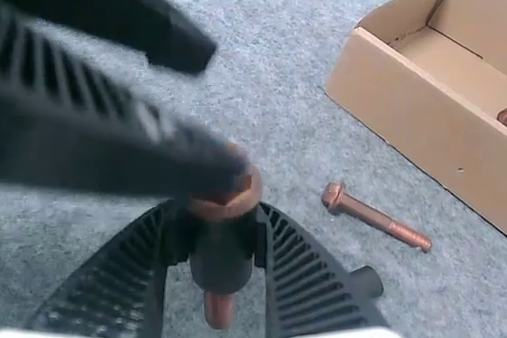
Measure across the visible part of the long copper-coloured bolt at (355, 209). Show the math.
True size ~ 6.8 cm
Endpoints: (324, 190), (413, 246)
Apparent size = sqrt((413 - 324)**2 + (246 - 190)**2) = 105 px
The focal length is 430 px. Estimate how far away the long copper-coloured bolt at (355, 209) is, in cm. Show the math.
Depth = focal length * true size / apparent size = 430 * 6.8 / 105 = 27.8 cm
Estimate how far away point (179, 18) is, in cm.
10.6
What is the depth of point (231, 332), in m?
0.228
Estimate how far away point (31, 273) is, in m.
0.227
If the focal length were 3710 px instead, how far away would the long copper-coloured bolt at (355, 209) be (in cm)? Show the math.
Depth = focal length * true size / apparent size = 3710 * 6.8 / 105 = 240.3 cm
